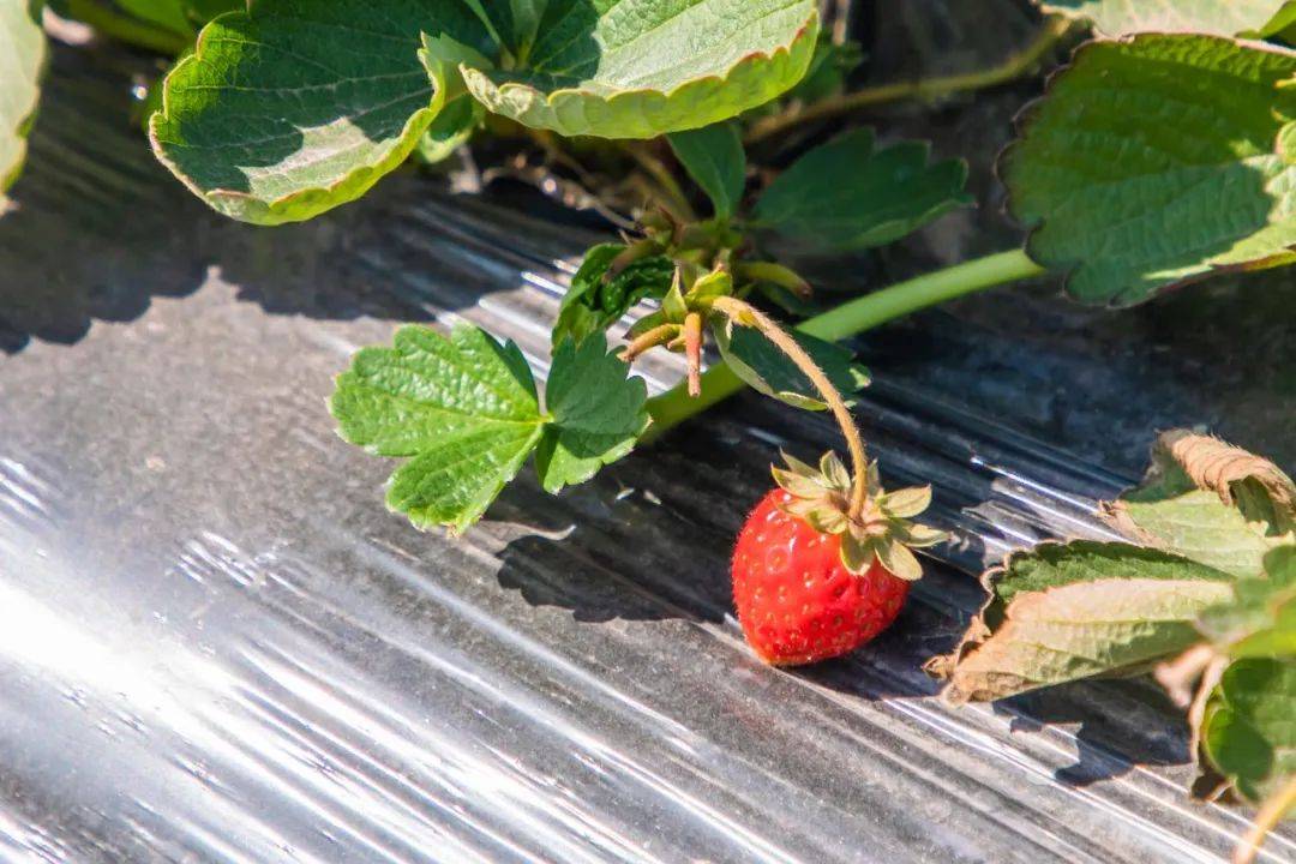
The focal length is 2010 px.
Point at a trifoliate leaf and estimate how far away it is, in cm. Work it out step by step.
Location: (483, 419)
Edges: (337, 421), (646, 413)
Span in the image = √((646 − 337)² + (421 − 413)²) = 309 px
Physical span ≈ 5.4 cm
Distance = focal length × physical span / span in the image = 2010 × 5.4 / 309 = 35.1 cm
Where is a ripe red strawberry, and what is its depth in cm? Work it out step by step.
Location: (819, 565)
Edges: (754, 648), (901, 490)
Span in the image = √((901 − 754)² + (648 − 490)²) = 216 px
Physical span ≈ 3.5 cm
Distance = focal length × physical span / span in the image = 2010 × 3.5 / 216 = 32.6 cm
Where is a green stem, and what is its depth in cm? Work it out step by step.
Location: (851, 324)
Edges: (645, 433), (1025, 255)
Span in the image = √((1025 − 645)² + (433 − 255)²) = 420 px
Physical span ≈ 8.0 cm
Distance = focal length × physical span / span in the image = 2010 × 8.0 / 420 = 38.3 cm
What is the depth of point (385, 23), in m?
0.37
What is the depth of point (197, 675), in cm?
33.6
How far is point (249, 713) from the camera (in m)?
0.33
